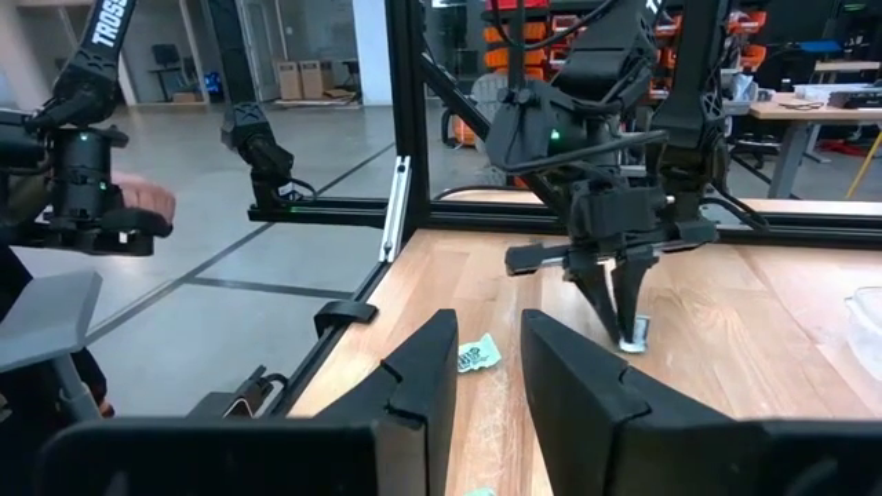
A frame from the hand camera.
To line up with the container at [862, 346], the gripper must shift right.
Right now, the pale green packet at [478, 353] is 29.1 centimeters from the gripper tips.
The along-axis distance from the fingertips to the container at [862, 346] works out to 21.9 centimeters.
